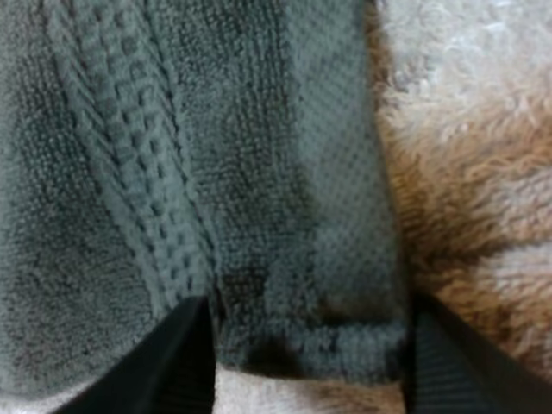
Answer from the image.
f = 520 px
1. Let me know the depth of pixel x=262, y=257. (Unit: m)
Maybe 0.121 m.
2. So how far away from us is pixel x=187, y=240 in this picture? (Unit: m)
Looks like 0.127 m.
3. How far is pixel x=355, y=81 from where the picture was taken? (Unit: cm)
Its depth is about 10.3 cm.
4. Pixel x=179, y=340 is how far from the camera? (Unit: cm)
Around 9.1 cm.
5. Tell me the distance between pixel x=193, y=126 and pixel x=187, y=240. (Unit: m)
~0.027 m
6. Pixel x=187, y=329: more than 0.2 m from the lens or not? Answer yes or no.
no
